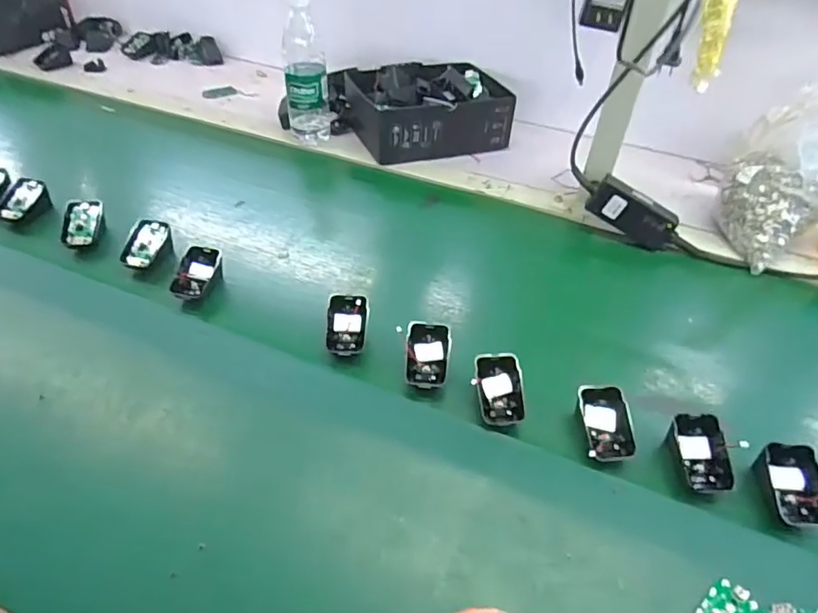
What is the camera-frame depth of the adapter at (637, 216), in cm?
73.4
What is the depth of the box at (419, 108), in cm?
92.9
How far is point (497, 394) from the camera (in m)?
0.527
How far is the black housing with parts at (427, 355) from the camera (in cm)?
56.2
